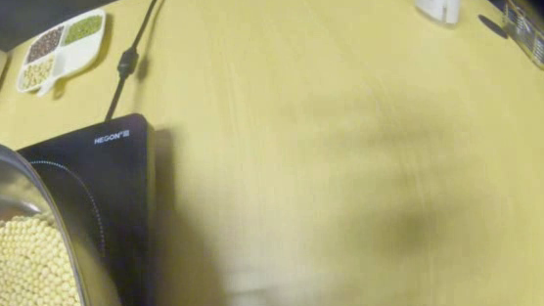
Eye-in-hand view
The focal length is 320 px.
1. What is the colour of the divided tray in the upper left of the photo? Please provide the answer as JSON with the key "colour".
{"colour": "white"}
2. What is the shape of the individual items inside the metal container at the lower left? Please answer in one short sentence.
The items are small and rounded.
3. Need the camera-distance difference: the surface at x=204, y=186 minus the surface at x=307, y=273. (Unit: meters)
0.045 m
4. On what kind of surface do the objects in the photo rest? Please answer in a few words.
A light, wood-grained tabletop
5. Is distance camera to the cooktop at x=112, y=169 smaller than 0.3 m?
yes
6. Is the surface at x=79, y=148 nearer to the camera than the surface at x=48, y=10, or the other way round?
the surface at x=79, y=148
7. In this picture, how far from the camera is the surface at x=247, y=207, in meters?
0.255 m
